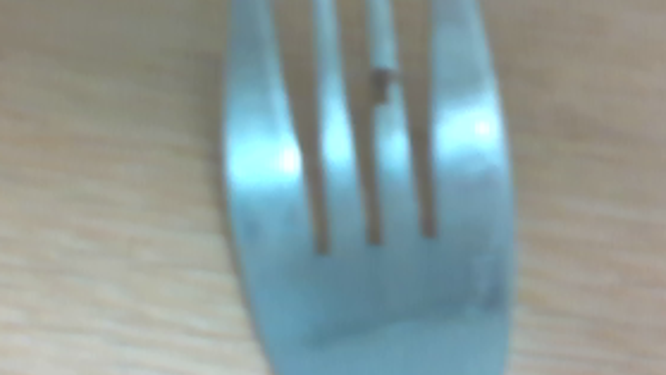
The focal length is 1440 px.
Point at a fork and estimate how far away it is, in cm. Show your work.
Position in the image: (385, 335)
Edges: (272, 369), (507, 346)
Apparent span = √((507 - 272)² + (369 - 346)²) = 236 px
Real span ≈ 2.4 cm
Depth = focal length · real span / apparent span = 1440 · 2.4 / 236 = 14.6 cm
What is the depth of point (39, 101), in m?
0.15
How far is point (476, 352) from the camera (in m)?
0.15
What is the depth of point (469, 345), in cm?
14.9
